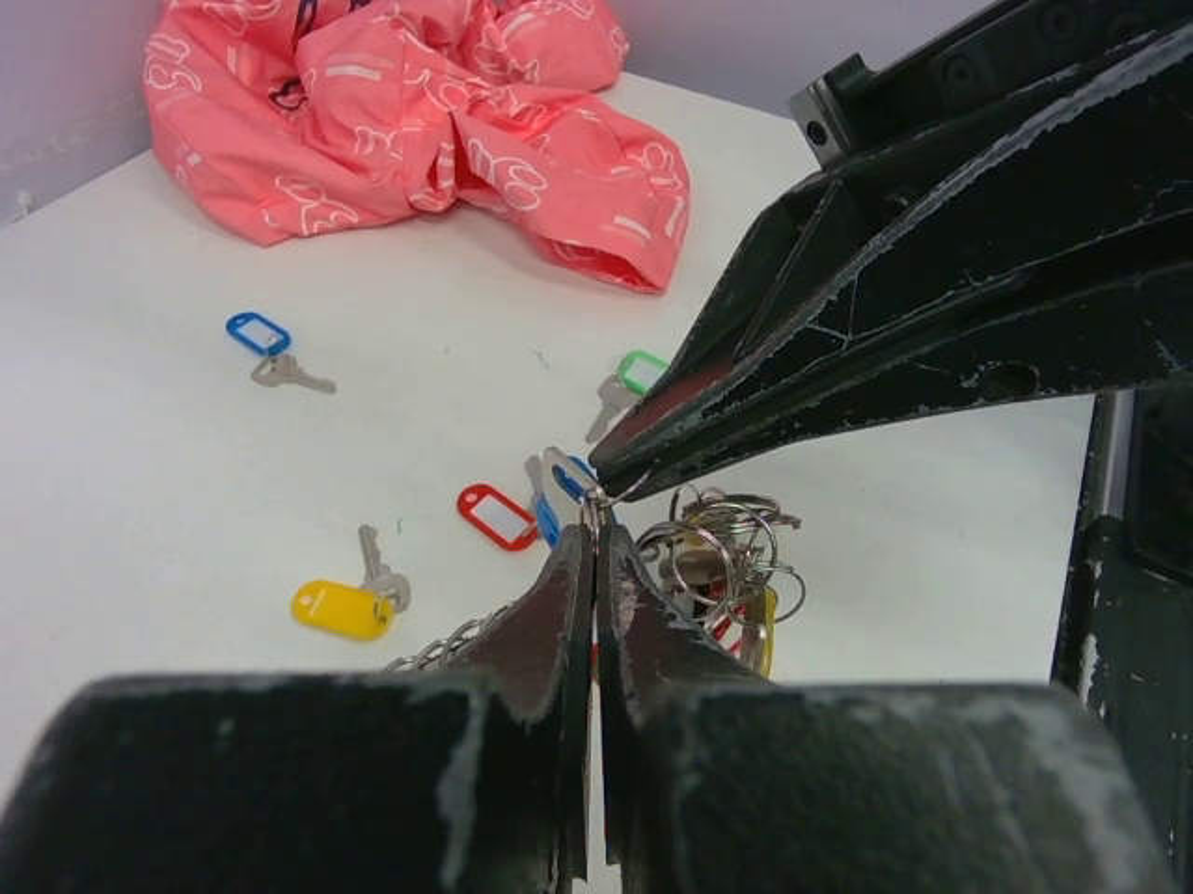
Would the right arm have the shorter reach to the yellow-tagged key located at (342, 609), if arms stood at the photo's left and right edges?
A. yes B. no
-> B
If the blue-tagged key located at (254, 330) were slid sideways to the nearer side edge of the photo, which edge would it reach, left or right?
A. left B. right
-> A
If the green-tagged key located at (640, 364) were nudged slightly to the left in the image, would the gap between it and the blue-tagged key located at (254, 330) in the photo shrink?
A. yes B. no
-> A
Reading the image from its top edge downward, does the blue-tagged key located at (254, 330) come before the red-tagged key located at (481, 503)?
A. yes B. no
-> A
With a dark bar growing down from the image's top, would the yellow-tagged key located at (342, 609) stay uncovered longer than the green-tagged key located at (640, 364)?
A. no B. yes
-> B
